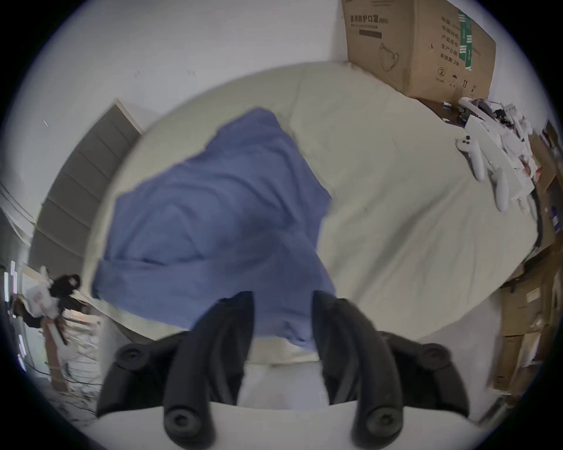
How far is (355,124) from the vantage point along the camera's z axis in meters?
0.300

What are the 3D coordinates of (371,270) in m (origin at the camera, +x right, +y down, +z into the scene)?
(0.112, 0.057, 0.183)

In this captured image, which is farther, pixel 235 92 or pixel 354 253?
pixel 235 92

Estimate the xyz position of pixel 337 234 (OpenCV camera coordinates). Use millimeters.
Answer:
(75, 12, 214)

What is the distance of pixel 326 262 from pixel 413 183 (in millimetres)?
204

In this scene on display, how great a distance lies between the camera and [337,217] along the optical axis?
0.734 feet

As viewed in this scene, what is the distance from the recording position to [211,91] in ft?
2.261

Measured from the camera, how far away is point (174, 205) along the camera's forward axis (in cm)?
29.9

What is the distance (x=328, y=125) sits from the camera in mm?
312

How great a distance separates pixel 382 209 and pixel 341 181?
0.077m

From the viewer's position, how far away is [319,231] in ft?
0.721

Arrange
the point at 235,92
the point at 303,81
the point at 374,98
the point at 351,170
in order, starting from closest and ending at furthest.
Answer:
1. the point at 351,170
2. the point at 374,98
3. the point at 303,81
4. the point at 235,92

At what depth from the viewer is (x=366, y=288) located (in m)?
0.176

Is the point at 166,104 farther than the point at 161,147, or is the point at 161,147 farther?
the point at 166,104

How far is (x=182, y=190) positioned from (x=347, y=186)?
318 mm

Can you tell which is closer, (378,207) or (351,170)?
(378,207)

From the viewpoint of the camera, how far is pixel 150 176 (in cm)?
41.6

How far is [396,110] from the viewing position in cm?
30.8

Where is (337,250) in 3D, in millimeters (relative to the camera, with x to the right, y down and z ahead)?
(72, 32, 205)

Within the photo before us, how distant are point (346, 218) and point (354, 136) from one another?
0.186 metres

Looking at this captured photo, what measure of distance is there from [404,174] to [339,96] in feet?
1.047

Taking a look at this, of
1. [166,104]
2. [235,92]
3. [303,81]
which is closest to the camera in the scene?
[303,81]

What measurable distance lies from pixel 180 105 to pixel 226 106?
2.062 ft
